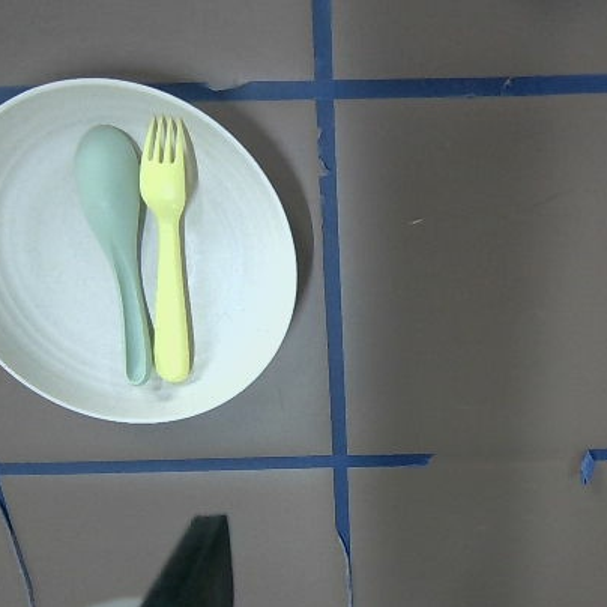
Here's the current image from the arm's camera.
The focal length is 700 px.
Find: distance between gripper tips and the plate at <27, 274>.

~35.6 centimeters

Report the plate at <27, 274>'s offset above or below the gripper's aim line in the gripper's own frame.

3.4 centimeters up

